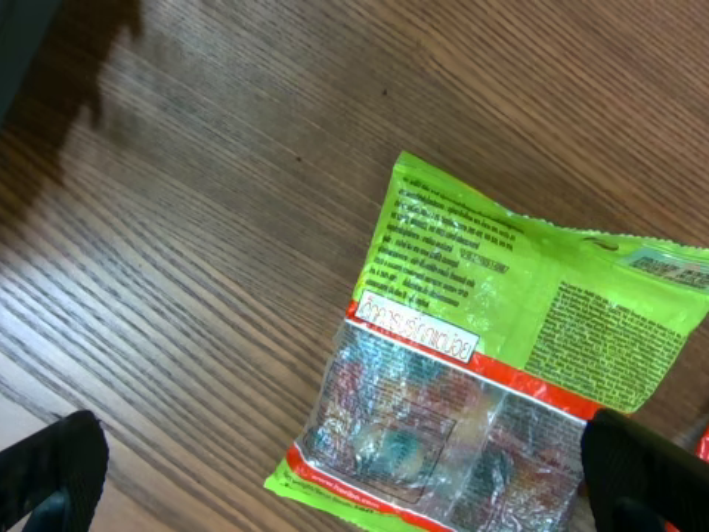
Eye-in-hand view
When the point at (598, 421) and the point at (68, 386) are compared by distance to the camera, the closer is the point at (598, 421).
Comparing the point at (67, 495) with the point at (290, 274), the object at greater depth is the point at (290, 274).
The point at (86, 123) lies at roughly 20.6 cm from the camera.
The point at (68, 386) and the point at (377, 376) sit about 15.1 cm from each other.
The point at (290, 274) and the point at (598, 421) sit about 14.8 cm from each other.
Straight-line distance, the point at (306, 45) to the point at (86, 123): 10.2 cm.
The camera is separated from the point at (306, 45) by 19.9 cm.
The distance from the camera to the point at (377, 376) is 19.8 cm.
